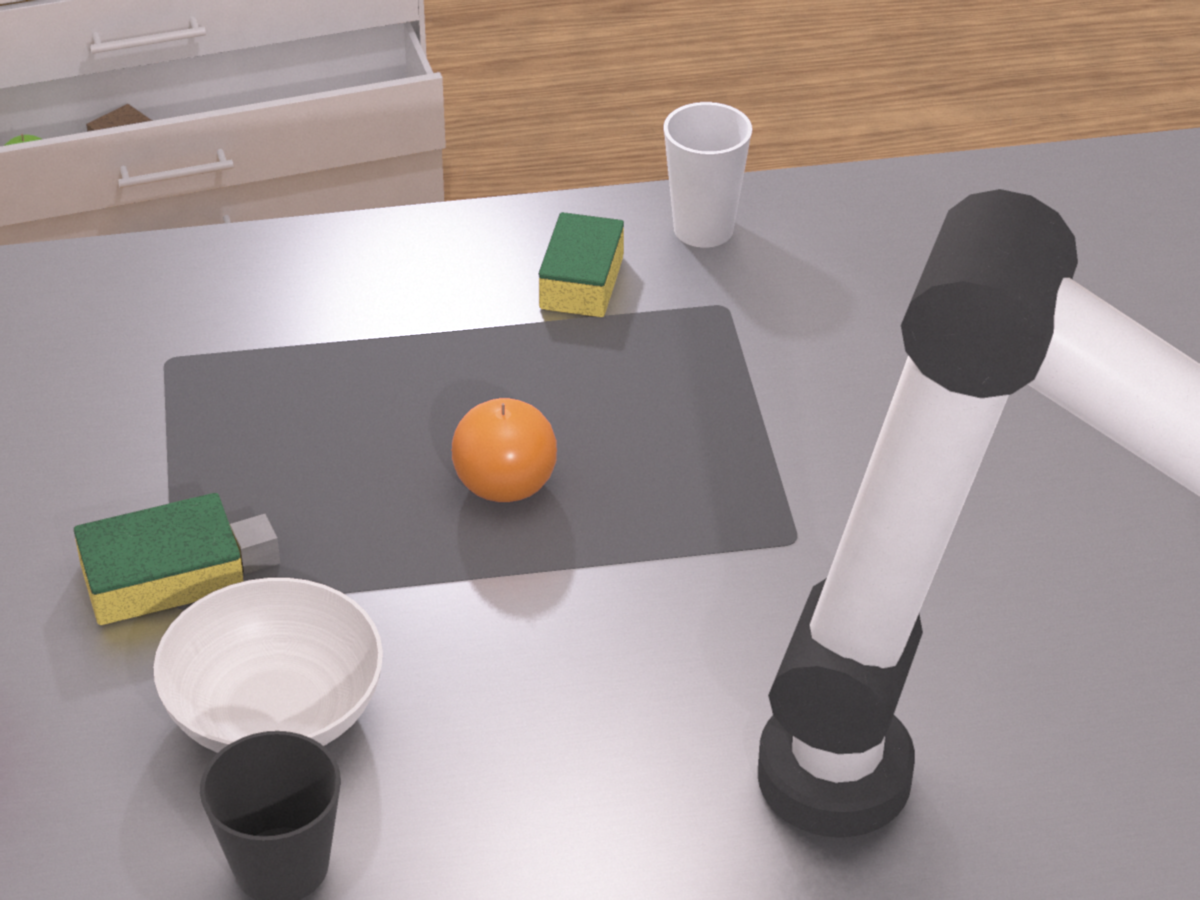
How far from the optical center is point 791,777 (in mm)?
1656

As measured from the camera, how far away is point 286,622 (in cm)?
177.7

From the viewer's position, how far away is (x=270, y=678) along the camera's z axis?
1.760 metres

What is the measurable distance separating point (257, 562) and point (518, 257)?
0.421 m

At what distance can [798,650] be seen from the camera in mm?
1587

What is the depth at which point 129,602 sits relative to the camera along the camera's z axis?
179.4 cm

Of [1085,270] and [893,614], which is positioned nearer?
[893,614]

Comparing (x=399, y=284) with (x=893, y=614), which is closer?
(x=893, y=614)

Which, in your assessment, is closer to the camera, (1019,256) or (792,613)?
(1019,256)

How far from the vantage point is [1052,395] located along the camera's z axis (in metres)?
1.382

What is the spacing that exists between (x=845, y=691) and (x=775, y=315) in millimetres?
562

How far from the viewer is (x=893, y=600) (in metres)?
1.525

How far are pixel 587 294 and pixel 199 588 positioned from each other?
435 millimetres

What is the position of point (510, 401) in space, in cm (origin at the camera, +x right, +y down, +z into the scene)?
(-6.8, -3.7, 187.7)

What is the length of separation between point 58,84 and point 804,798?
5.948 ft

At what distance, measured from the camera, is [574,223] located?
2.091 m

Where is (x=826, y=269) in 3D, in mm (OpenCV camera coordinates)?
(194, -154, 2111)

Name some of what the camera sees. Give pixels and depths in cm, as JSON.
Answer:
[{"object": "bowl", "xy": [268, 662], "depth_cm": 177.0}, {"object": "cup", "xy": [706, 170], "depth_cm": 206.5}]
